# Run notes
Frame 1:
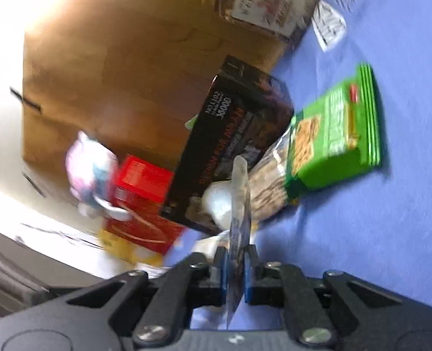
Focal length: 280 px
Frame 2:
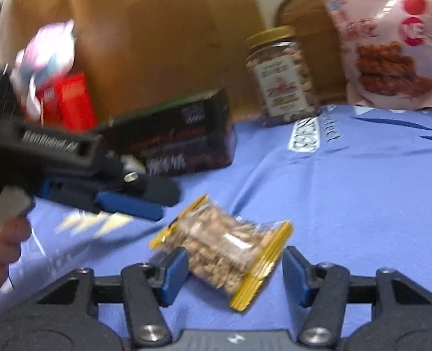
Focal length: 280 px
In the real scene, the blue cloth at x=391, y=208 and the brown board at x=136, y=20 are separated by 568mm, point to point.
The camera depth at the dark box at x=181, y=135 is 319mm.
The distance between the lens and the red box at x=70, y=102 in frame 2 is 536mm.
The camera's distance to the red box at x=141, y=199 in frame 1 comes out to 591mm.
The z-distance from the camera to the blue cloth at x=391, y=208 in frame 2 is 176mm.
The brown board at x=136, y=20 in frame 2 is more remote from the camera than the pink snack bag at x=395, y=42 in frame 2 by 215mm.
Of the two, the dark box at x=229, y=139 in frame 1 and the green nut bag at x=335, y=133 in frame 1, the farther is the dark box.
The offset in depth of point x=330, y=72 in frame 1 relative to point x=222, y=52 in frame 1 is -279mm.
